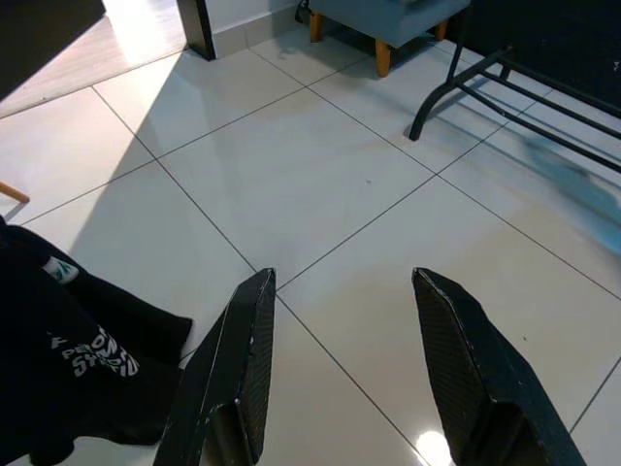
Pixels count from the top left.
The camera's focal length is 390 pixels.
Input: What depth would a depth sensor at the camera report for the garment at column 68, row 369? Roughly is fine.
Output: roughly 33 cm
Input: Point column 295, row 277 is how far from the garment at column 68, row 369? Roughly is fine.
Output: roughly 53 cm
Input: Camera-to-point column 163, row 259 range? Roughly is fine.
Output: roughly 86 cm
Input: Give me the direct distance from point column 163, row 259 to point column 241, row 174. Roughly is fine.
Output: roughly 29 cm
